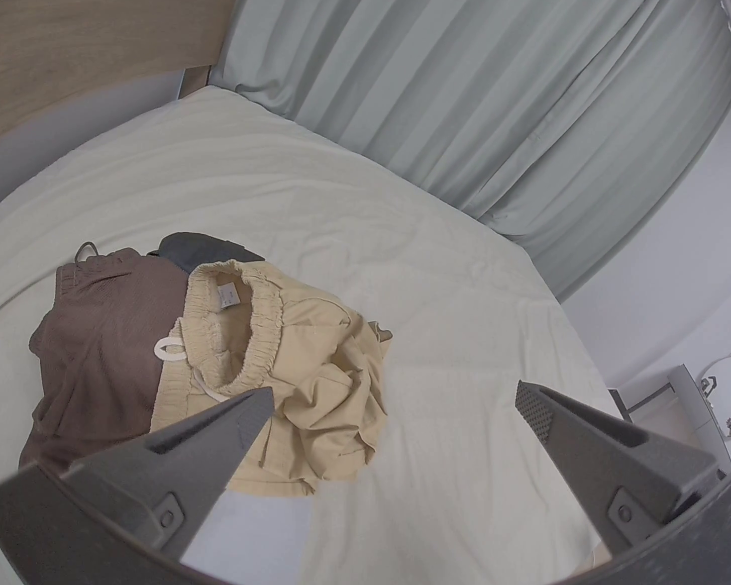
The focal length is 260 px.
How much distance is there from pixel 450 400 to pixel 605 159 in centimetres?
161.9

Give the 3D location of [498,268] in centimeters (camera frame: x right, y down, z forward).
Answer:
(56.1, -9.3, 101.3)

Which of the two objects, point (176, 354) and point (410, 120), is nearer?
point (176, 354)

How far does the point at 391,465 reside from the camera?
32.7 cm

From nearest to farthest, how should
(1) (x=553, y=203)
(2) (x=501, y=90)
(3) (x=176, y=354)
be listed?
(3) (x=176, y=354) < (2) (x=501, y=90) < (1) (x=553, y=203)

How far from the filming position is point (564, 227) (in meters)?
1.399

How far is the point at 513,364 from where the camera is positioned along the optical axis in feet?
1.998

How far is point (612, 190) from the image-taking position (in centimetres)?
114.9

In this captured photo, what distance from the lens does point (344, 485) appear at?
0.286 meters

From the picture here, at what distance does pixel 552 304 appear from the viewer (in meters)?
1.136

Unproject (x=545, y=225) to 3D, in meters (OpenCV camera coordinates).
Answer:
(1.133, -0.403, 1.380)

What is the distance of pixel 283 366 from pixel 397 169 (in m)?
1.147

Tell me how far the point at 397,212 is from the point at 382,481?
2.465 feet

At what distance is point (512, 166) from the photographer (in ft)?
3.554

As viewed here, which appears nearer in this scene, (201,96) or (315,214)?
(315,214)

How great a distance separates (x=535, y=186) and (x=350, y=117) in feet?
3.432

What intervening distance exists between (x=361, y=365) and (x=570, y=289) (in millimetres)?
2237

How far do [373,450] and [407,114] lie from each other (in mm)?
1169

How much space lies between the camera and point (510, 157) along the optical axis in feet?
3.465

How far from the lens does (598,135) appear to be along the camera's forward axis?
906 mm

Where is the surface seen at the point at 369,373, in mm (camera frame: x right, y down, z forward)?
(4, 104, 332)

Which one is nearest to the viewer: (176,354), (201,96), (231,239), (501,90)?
(176,354)
